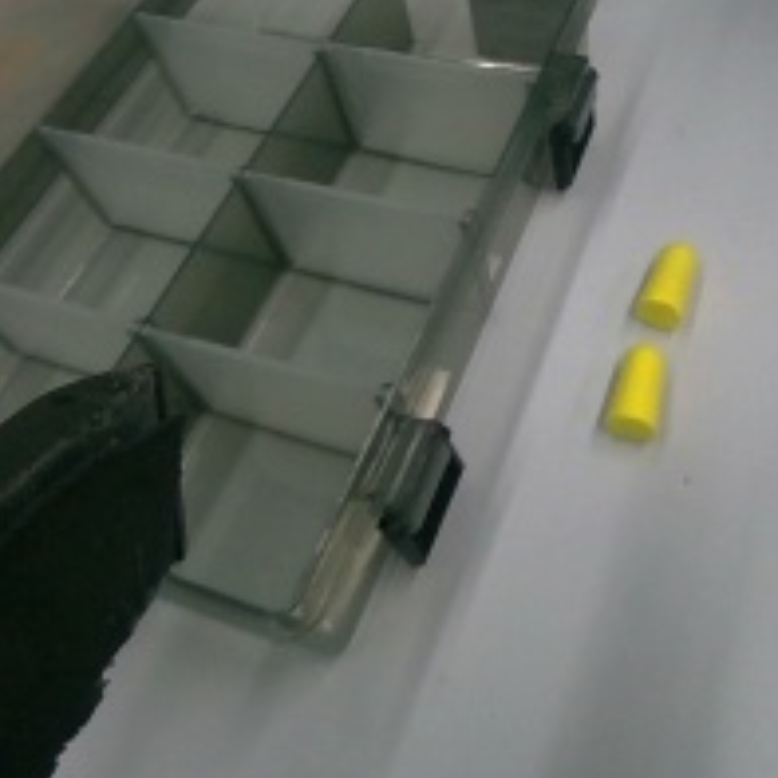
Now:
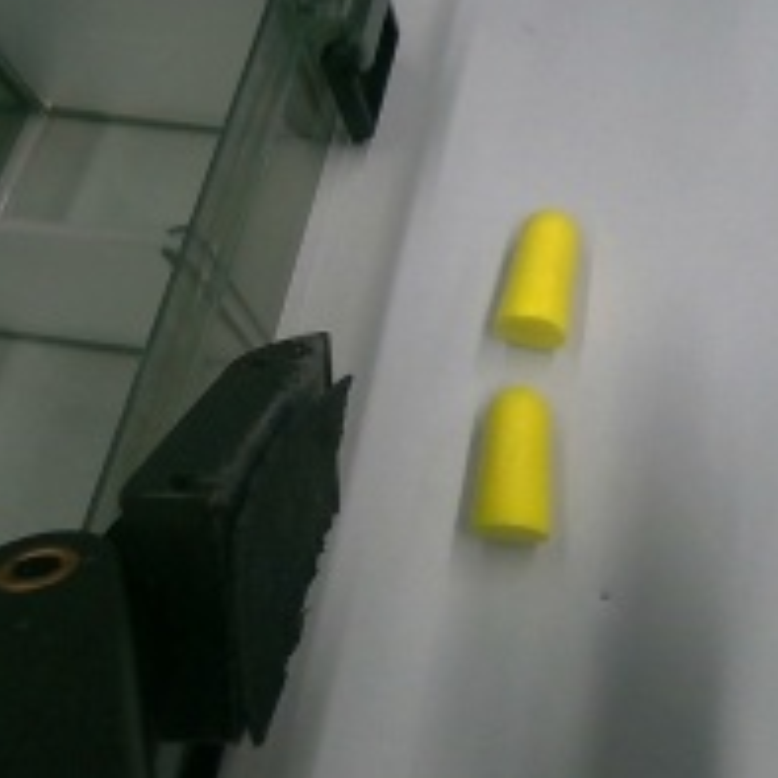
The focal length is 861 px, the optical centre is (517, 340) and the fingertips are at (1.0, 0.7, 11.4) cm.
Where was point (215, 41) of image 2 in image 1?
[486, 118]
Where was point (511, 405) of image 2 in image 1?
[639, 356]
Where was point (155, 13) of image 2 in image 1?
[456, 97]
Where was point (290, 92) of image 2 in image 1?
[529, 154]
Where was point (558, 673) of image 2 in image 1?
[651, 519]
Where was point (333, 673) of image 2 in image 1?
[509, 501]
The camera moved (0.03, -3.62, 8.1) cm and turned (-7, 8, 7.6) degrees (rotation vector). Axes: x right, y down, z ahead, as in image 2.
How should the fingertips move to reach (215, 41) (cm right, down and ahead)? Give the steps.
Match in image 1: (486, 118)
Lens distortion: small
Without the rotation = (486, 118) rotated by (7, -8, -7.6) degrees = (322, 11)
Disparity in x = 322 - 215 = 107 px
Pixels from centre = 322 - 517 = -195 px
Depth = (focal length * move right - pixels from centre * move ahead) / disparity = (861 * 0.03 - (-195) * 8.1) / 107 = (25.83 - (-1579.5)) / 107 = 1605.33 / 107 = 15.0 cm
Right of the camera = (x - centre x) * depth / focal length = (215 - 517) * 15.0 / 861 = -5.3 cm
Down from the camera = (y - centre y) * depth / focal length = (41 - 340) * 15.0 / 861 = -5.2 cm
From the fingertips = (right, down, depth) - fingertips = (-5.3, -5.2, 15.0) - (1.0, 0.7, 11.4) = (-6.3, -5.9, 3.6) cm
If I closed now, would that point be between the fingertips? no
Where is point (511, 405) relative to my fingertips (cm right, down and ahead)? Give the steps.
Match in image 1: (639, 356)
Lens distortion: small
Without the rotation = (639, 356) rotated by (7, -8, -7.6) degrees = (513, 243)
Disparity in y = 243 - 405 = -162 px
Pixels from centre = 243 - 340 = -97 px
Depth = (focal length * move down - pixels from centre * move ahead) / disparity = (861 * (-3.62) - (-97) * 8.1) / (-162) = (-3116.82 - (-785.7)) / (-162) = -2331.12 / (-162) = 14.4 cm
Right of the camera = (x - centre x) * depth / focal length = (511 - 517) * 14.4 / 861 = -0.1 cm
Down from the camera = (y - centre y) * depth / focal length = (405 - 340) * 14.4 / 861 = 1.1 cm
From the fingertips = (right, down, depth) - fingertips = (-0.1, 1.1, 14.4) - (1.0, 0.7, 11.4) = (-1.1, 0.4, 3.0) cm
If I closed now, would that point be between the fingertips? no
